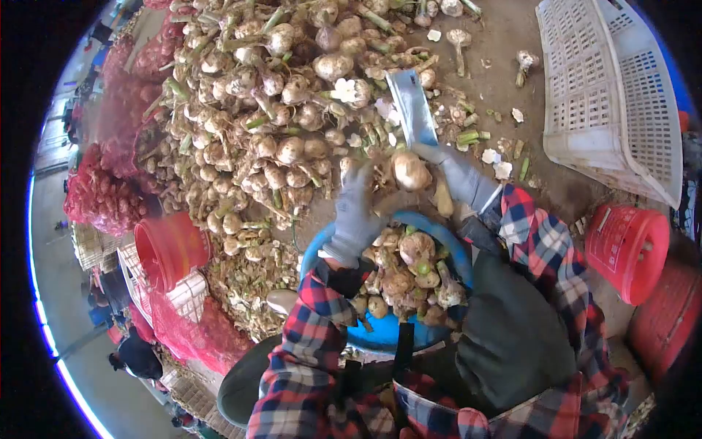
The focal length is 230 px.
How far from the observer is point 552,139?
38.0 centimetres

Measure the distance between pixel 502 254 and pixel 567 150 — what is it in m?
0.292

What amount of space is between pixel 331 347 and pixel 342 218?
184 mm

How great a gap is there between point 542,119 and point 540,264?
422mm

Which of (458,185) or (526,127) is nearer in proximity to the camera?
(458,185)

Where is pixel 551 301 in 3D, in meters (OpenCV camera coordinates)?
(0.205, 0.091, 0.181)

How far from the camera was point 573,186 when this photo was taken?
0.415 m

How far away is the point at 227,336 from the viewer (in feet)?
2.146

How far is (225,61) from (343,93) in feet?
0.849

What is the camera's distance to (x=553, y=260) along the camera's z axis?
8.53 inches

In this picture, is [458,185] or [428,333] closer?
[458,185]

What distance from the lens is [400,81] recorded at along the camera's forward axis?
0.288 metres

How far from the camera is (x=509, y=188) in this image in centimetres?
25.6

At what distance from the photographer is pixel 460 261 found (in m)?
0.404

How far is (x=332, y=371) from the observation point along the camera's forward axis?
25.2cm

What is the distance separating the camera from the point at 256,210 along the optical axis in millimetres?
626

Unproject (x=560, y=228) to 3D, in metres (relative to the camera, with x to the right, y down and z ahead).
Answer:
(0.264, 0.010, 0.230)

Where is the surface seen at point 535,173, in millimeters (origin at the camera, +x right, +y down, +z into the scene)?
(410, -117, 443)

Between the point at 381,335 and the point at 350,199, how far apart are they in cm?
40.9

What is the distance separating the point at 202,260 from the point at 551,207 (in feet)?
3.659
